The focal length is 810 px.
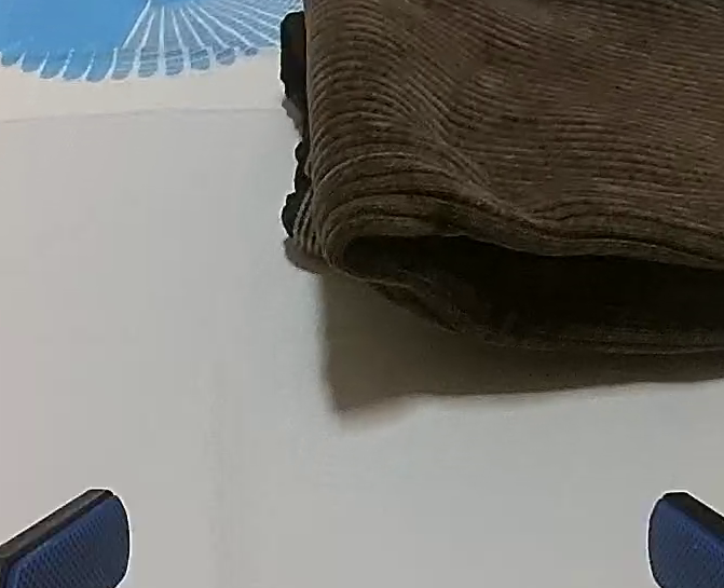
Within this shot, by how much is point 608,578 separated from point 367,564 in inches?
2.88

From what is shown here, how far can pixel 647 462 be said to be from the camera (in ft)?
0.843

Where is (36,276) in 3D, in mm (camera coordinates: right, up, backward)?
(-129, 7, -300)

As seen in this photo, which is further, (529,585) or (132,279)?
(132,279)

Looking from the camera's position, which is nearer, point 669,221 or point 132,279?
point 669,221

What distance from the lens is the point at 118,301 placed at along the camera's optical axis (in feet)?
0.967

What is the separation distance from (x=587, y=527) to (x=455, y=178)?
115 mm

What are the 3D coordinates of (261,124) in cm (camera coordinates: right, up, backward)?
(-5.0, 8.4, -39.3)

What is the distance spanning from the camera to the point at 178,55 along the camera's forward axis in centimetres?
44.3

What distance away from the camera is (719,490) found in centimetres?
24.9

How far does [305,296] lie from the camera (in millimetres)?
304

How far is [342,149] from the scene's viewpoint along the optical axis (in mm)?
242

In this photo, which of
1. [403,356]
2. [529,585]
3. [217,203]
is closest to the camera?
[529,585]

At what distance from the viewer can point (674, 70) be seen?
0.386 meters

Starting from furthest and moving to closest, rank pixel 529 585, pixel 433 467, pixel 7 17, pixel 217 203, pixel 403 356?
pixel 7 17 > pixel 217 203 > pixel 403 356 > pixel 433 467 > pixel 529 585

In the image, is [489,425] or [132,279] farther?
[132,279]

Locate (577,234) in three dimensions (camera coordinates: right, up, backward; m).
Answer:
(0.068, 0.019, -0.246)

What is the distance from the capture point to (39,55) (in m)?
0.435

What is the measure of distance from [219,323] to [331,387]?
0.050 metres

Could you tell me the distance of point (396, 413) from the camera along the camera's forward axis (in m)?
0.267

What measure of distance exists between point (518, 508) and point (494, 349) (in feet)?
0.225

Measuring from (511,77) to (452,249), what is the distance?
0.449ft
